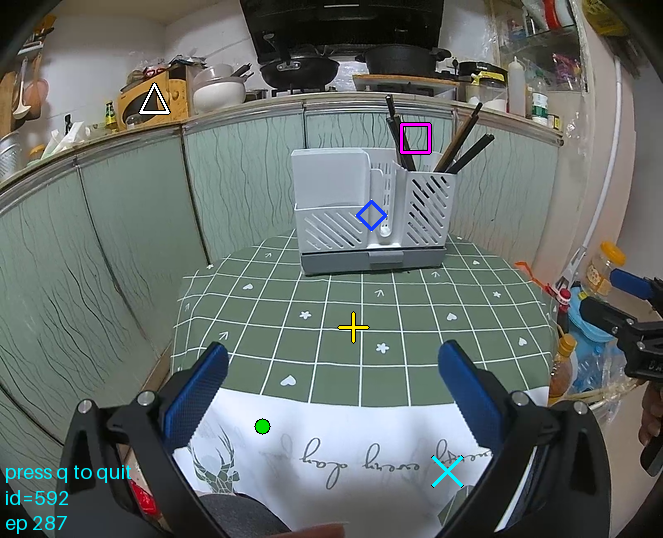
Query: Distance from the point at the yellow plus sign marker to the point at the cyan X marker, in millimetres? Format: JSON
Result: {"estimate_mm": 199}
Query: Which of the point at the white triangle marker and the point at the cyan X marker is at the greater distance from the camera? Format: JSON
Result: {"estimate": "point at the white triangle marker"}
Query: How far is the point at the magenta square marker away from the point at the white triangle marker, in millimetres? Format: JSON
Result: {"estimate_mm": 1106}
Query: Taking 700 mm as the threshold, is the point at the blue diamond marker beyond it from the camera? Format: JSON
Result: {"estimate": false}
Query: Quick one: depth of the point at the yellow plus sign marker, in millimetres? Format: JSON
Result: {"estimate_mm": 305}
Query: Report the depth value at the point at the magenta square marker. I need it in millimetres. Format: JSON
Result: {"estimate_mm": 645}
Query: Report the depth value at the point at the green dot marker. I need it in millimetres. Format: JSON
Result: {"estimate_mm": 198}
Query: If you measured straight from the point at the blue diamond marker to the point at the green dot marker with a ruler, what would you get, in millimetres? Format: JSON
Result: {"estimate_mm": 302}
